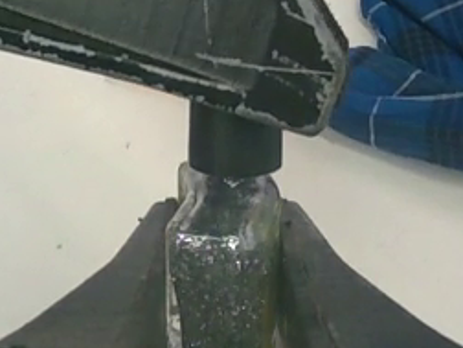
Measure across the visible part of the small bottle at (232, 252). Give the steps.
Real span ≈ 1.7 cm
Edge pixels: (168, 248), (280, 256)
Span in the image = √((280 - 168)² + (256 - 248)²) = 112 px
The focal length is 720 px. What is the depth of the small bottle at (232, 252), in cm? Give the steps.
Depth = focal length × real span / span in the image = 720 × 1.7 / 112 = 10.9 cm
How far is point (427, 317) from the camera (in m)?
0.53
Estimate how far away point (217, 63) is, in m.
0.11
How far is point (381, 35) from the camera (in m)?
0.68
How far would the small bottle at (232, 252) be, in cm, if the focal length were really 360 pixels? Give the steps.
Depth = focal length × real span / span in the image = 360 × 1.7 / 112 = 5.5 cm
